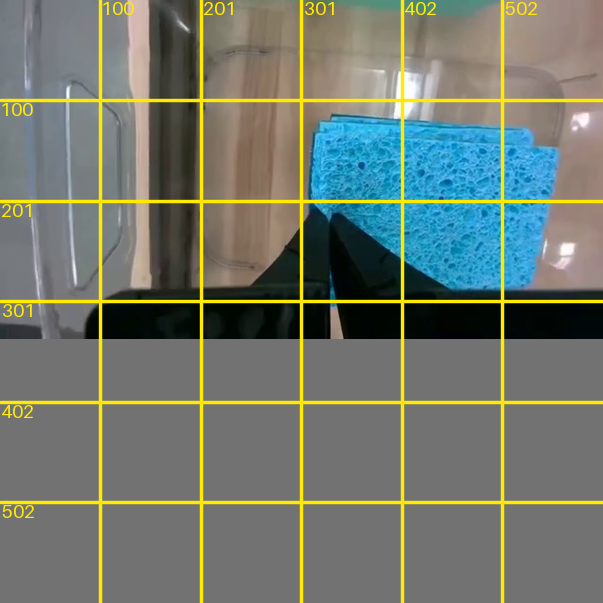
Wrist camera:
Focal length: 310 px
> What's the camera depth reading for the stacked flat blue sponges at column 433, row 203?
11.4 cm.
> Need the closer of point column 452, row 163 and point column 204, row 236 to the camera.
Looks like point column 452, row 163.
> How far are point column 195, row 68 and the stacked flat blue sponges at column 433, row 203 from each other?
My estimate is 17.0 cm.
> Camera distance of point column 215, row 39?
I'd estimate 20.0 cm.
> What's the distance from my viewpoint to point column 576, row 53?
19.6 cm or so.
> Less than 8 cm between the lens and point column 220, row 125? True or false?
false
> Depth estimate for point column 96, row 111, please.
Roughly 21.1 cm from the viewpoint.
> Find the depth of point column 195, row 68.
About 20.2 cm from the camera.
